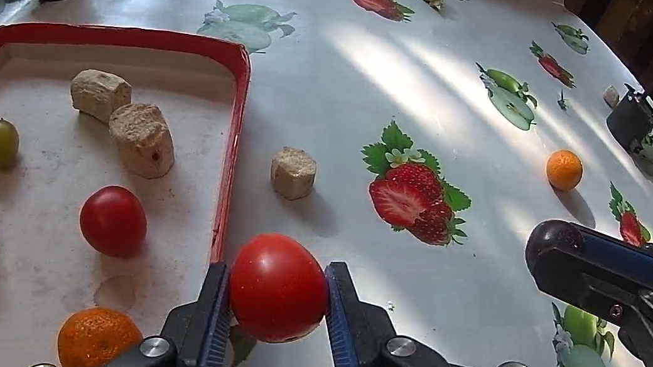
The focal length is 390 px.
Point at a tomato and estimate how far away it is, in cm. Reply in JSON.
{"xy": [277, 288], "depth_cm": 10.3}
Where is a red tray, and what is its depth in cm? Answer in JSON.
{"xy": [241, 113], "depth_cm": 20.8}
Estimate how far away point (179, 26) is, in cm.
30.2
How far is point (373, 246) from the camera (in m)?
0.207
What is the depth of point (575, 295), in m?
0.106
